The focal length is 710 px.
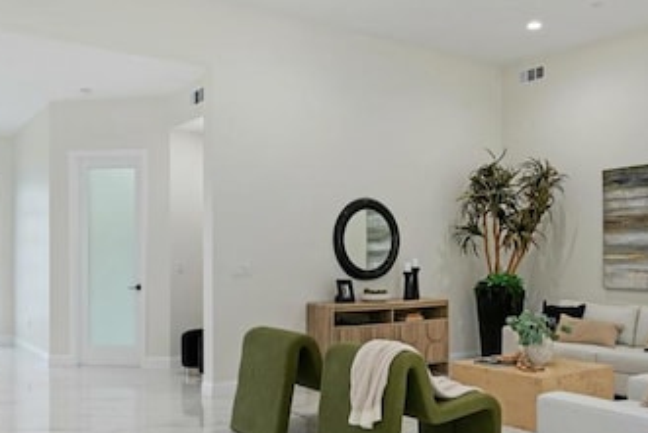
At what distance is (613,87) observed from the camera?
22.6 ft

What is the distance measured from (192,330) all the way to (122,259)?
1.28 m

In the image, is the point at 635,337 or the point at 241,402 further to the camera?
the point at 635,337

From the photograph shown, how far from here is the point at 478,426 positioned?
4130 mm

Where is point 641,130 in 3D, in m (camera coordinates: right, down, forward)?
(3.01, -0.81, 6.64)

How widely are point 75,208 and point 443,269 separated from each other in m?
4.22

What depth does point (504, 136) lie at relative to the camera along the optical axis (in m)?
8.01

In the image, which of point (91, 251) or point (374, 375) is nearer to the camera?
point (374, 375)

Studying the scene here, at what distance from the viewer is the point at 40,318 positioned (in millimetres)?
8617

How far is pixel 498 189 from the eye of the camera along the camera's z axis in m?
7.24

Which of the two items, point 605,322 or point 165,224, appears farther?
point 165,224

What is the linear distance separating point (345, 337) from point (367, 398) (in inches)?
103

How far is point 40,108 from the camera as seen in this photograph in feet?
27.9

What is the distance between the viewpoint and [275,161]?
6.39 meters

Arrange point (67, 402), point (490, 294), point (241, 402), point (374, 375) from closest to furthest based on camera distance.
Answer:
point (374, 375) → point (241, 402) → point (67, 402) → point (490, 294)

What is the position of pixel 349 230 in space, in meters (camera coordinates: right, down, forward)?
(0.25, 0.14, 6.81)

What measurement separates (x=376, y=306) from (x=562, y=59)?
131 inches

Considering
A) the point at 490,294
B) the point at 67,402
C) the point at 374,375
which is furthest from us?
the point at 490,294

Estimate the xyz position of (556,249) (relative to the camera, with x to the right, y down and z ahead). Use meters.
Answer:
(2.45, 0.35, 7.34)

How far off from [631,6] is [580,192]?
1.86 meters

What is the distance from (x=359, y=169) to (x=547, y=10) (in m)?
2.22

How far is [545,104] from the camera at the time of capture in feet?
24.8

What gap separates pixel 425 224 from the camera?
7.39 metres
